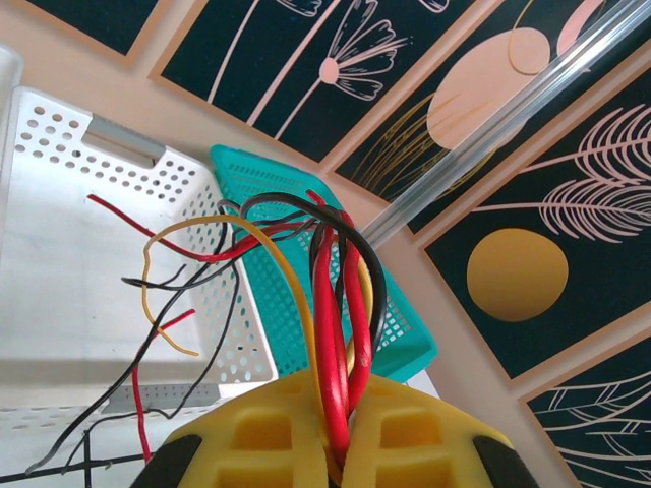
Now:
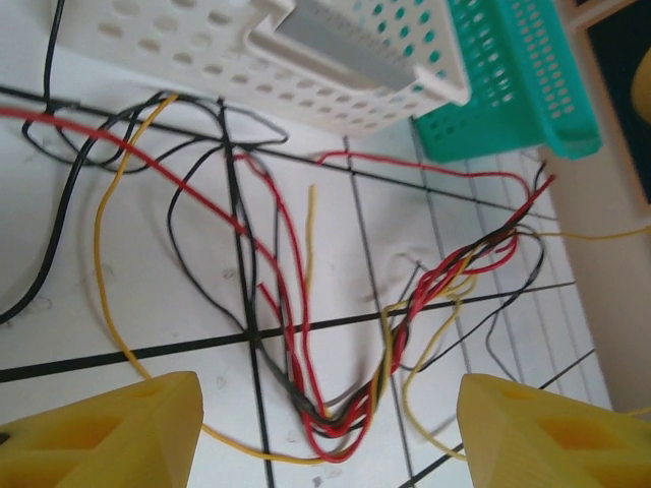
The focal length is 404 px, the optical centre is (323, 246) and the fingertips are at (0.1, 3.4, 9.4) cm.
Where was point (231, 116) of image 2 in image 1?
[92, 437]
